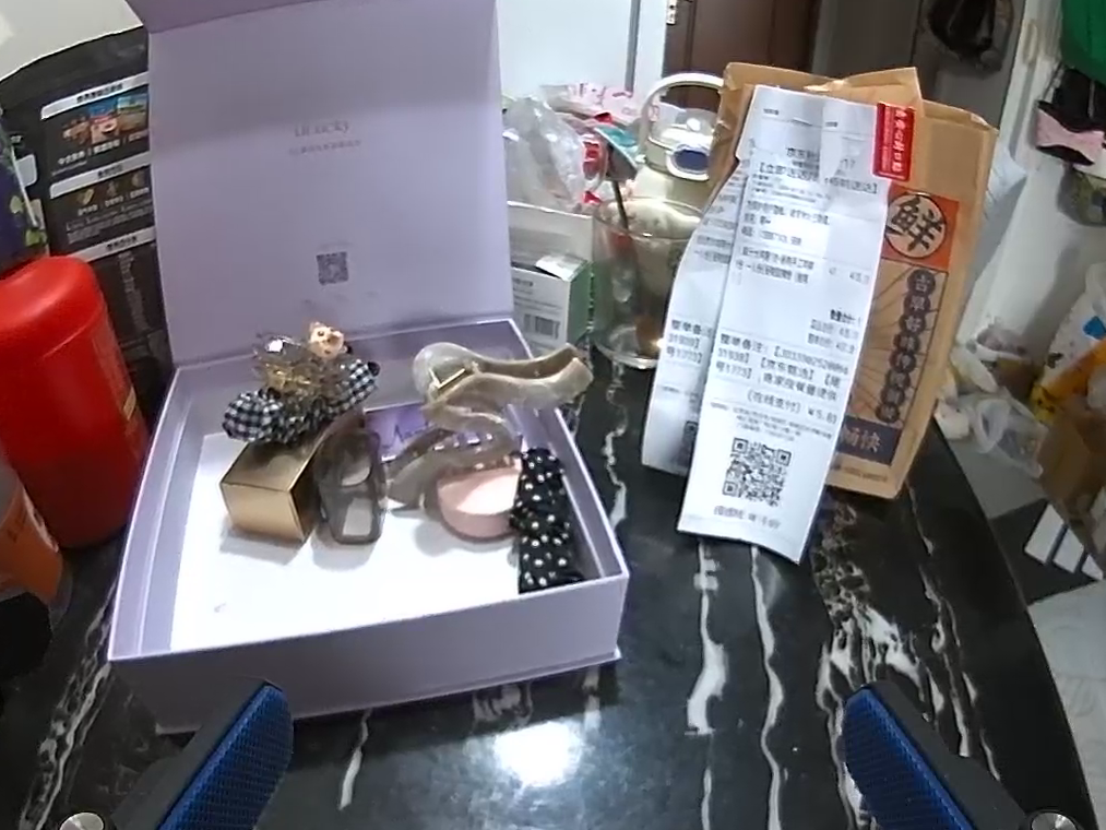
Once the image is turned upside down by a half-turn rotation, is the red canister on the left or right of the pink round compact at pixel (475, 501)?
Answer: right
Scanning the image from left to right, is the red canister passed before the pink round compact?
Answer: yes
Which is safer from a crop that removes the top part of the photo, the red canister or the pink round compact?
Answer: the pink round compact
